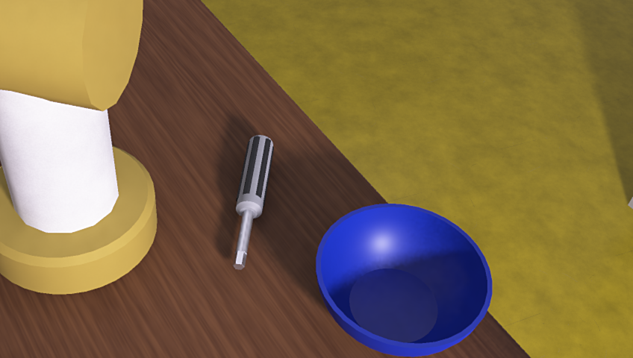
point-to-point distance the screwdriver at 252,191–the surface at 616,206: 1.18m
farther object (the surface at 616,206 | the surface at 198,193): the surface at 616,206
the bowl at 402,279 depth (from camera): 0.48m
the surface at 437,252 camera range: 0.48m
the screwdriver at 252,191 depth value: 0.51m
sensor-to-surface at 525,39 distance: 1.87m
